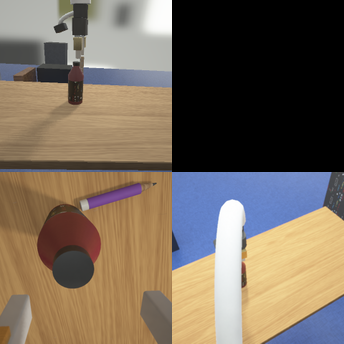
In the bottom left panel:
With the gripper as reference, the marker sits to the right.
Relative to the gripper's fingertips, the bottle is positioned 1.0 centimeters to the left, 2.4 centimeters up and 2.1 centimeters forward.
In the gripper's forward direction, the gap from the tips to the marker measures 18.3 centimeters.
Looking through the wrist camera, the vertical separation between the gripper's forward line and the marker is 6.3 centimeters up.
